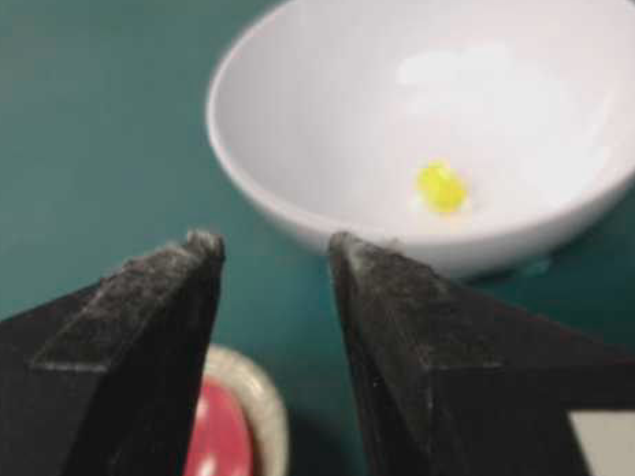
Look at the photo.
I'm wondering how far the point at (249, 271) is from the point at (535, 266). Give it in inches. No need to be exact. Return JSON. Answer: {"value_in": 4}
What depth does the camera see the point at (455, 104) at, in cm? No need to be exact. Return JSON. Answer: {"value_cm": 36}
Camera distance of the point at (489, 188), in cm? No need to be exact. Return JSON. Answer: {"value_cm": 34}
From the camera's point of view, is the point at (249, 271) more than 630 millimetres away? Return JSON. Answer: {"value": false}
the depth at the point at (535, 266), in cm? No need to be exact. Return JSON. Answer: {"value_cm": 31}
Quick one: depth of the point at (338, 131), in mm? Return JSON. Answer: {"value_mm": 360}
